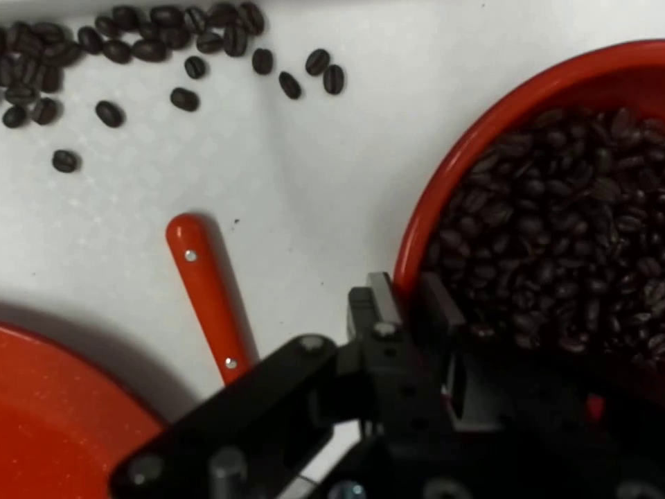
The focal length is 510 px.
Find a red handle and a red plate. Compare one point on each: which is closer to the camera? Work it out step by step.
Red handle: at (185, 233), depth ≈ 20.6 cm
Red plate: at (0, 421), depth ≈ 23.2 cm
Comparison: 20.6 < 23.2
Closer to the camera: red handle
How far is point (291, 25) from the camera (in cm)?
19.8
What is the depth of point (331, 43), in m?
0.200
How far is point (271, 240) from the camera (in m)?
0.219
